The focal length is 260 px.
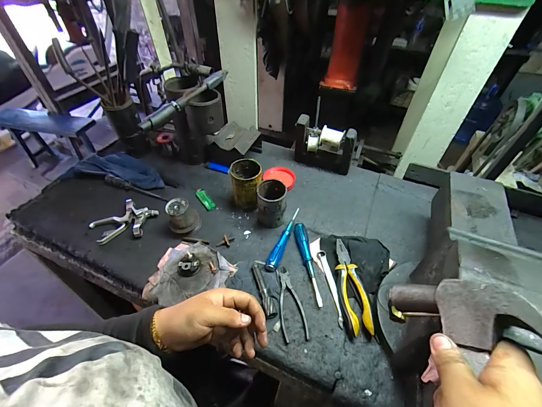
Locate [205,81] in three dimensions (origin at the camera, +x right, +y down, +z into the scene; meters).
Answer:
(-0.161, -0.299, 0.645)

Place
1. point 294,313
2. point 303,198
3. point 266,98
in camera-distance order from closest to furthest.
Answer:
point 294,313 → point 303,198 → point 266,98

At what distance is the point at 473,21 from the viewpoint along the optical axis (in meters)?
0.58

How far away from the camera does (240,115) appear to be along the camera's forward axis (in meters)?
0.99

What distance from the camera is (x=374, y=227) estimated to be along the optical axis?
2.121 feet

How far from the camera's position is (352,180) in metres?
0.76

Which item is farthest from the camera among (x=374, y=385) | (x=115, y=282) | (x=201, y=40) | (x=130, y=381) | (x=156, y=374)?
(x=201, y=40)

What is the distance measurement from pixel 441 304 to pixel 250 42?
841mm

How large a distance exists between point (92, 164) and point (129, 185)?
0.530 feet

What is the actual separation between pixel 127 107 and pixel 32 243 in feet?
1.39

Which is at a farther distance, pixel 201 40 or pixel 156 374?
pixel 201 40

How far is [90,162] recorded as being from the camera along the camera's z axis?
80.1cm

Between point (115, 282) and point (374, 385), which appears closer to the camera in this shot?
point (374, 385)

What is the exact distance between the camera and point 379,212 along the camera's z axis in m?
0.68

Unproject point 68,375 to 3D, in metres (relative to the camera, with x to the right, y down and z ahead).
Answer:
(-0.140, 0.119, 0.182)

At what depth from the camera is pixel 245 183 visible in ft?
2.02

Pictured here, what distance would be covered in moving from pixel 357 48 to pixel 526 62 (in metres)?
2.05

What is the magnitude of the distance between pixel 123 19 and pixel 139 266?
637mm

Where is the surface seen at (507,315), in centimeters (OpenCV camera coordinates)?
(16.7, 7.8, 18.5)

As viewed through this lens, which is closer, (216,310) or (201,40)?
(216,310)

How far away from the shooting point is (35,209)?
0.69 metres

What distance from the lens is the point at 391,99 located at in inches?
95.85

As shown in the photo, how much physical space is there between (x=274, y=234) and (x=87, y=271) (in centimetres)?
44.7
